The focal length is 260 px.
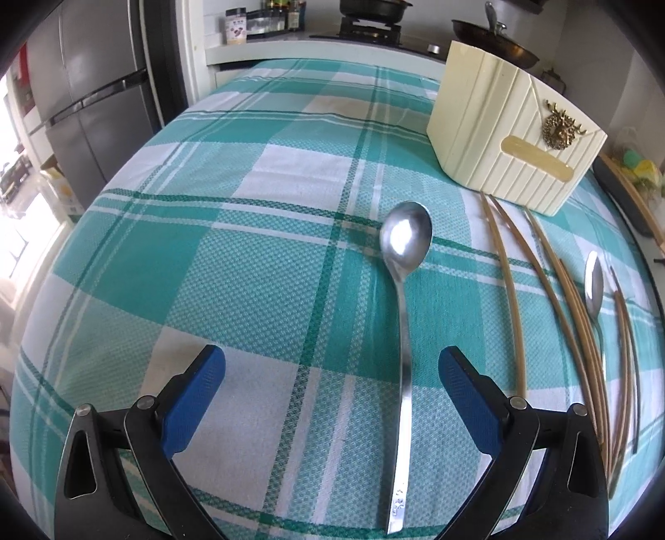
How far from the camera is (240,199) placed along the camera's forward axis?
0.556ft

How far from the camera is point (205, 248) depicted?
145mm

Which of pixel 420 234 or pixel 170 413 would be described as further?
pixel 420 234

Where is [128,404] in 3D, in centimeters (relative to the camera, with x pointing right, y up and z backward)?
(-10.5, -6.7, -9.0)

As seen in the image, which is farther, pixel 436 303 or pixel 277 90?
pixel 277 90

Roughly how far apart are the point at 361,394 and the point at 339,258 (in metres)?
0.075

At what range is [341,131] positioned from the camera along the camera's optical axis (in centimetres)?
23.3

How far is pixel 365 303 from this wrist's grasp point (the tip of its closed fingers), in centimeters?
2.8

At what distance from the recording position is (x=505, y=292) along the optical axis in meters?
0.145

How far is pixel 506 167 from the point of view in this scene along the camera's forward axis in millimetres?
170

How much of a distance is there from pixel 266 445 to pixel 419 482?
0.240 feet

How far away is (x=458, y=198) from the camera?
191 millimetres

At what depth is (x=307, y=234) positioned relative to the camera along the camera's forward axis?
0.515 ft

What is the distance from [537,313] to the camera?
0.447 ft

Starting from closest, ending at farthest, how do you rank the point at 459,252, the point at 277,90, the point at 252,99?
the point at 459,252 < the point at 252,99 < the point at 277,90

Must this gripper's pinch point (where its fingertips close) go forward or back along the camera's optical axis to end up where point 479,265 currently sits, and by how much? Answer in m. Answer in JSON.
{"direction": "forward", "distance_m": 0.024}

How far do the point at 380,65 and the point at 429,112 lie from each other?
26.7cm

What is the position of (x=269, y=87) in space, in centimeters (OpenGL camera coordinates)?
(-9.5, 29.4, -31.7)

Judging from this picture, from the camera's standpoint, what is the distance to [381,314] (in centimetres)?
13.1

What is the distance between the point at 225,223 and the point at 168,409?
12.4 centimetres

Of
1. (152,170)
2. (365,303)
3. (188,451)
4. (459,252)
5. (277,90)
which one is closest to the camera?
(188,451)

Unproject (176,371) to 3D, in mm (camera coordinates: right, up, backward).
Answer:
(-77, -48, -105)

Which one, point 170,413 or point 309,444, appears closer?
point 170,413

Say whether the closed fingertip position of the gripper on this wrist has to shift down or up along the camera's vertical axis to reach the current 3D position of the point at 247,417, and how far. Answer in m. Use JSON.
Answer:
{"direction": "down", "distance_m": 0.029}

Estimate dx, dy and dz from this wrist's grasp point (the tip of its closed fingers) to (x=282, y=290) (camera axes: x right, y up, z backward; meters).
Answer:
(-0.025, 0.027, -0.004)

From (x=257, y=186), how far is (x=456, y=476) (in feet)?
0.726

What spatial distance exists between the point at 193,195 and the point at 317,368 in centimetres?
15.5
